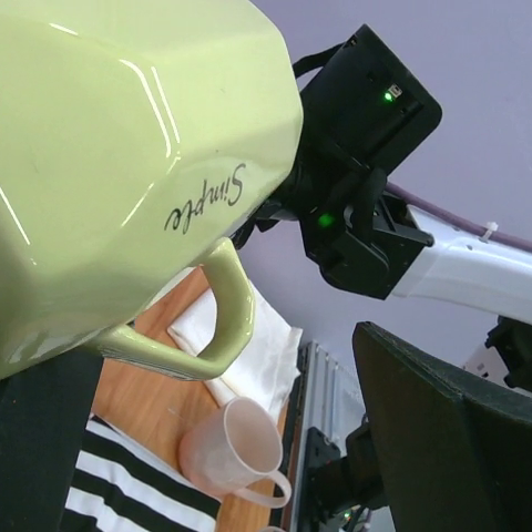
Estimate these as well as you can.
[INFO] fingertips to the mug located at 232,451 along approach axis: 5.9 cm
